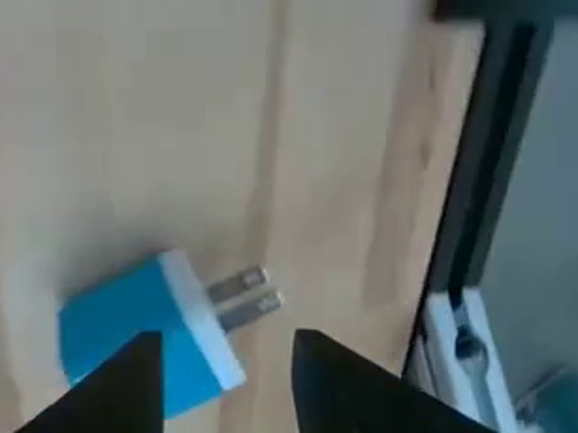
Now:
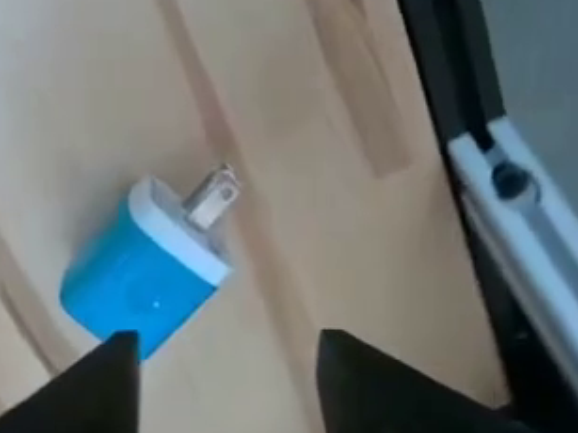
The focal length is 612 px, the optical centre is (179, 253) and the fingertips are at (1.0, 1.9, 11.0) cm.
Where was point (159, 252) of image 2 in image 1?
[180, 324]
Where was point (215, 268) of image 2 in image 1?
[231, 370]
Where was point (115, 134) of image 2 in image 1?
[163, 197]
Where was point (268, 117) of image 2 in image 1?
[305, 228]
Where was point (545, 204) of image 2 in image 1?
[489, 376]
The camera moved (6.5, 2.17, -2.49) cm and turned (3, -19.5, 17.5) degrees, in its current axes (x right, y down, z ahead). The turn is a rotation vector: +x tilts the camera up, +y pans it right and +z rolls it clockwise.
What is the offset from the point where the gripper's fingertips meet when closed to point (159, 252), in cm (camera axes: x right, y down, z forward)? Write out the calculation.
Match in image 1: (180, 324)
Lens distortion: small
With the camera's turn undone = (180, 324) rotated by (-3, 19.5, -17.5) degrees = (423, 325)
Shift in x = 423 - 159 = 264 px
Pixels from centre = 423 - 179 = 244 px
Depth = (focal length * move right - pixels from centre * move ahead) / shift = (612 * 6.5 - 244 * (-2.49)) / 264 = (3978 - (-607.56)) / 264 = 4585.56 / 264 = 17.4 cm
Right of the camera = (x - centre x) * depth / focal length = (159 - 179) * 17.4 / 612 = -0.6 cm
Down from the camera = (y - centre y) * depth / focal length = (252 - 253) * 17.4 / 612 = 0.0 cm
From the fingertips = (right, down, depth) - fingertips = (-0.6, 0.0, 17.4) - (1.0, 1.9, 11.0) = (-1.6, -1.9, 6.4) cm
Between the fingers? no
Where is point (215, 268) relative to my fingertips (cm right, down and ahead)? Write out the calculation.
Match in image 1: (231, 370)
Lens distortion: small
With the camera's turn undone = (231, 370) rotated by (-3, 19.5, -17.5) degrees = (498, 360)
Shift in x = 498 - 215 = 283 px
Pixels from centre = 498 - 179 = 319 px
Depth = (focal length * move right - pixels from centre * move ahead) / shift = (612 * 6.5 - 319 * (-2.49)) / 283 = (3978 - (-794.31)) / 283 = 4772.31 / 283 = 16.9 cm
Right of the camera = (x - centre x) * depth / focal length = (215 - 179) * 16.9 / 612 = 1.0 cm
Down from the camera = (y - centre y) * depth / focal length = (268 - 253) * 16.9 / 612 = 0.4 cm
From the fingertips = (right, down, depth) - fingertips = (1.0, 0.4, 16.9) - (1.0, 1.9, 11.0) = (0.0, -1.5, 5.9) cm
Between the fingers? no
